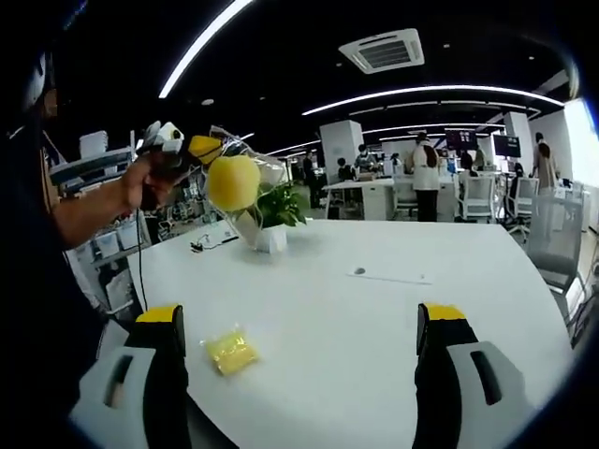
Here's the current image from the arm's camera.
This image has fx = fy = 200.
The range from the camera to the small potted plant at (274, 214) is 85 cm.
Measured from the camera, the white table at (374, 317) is 40 cm away.
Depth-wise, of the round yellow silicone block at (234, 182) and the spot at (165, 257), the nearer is the round yellow silicone block at (234, 182).
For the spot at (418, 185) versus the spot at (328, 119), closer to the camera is the spot at (418, 185).
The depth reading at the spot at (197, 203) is 569 cm.
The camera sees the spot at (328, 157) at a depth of 594 cm.
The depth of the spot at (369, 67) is 193 cm.
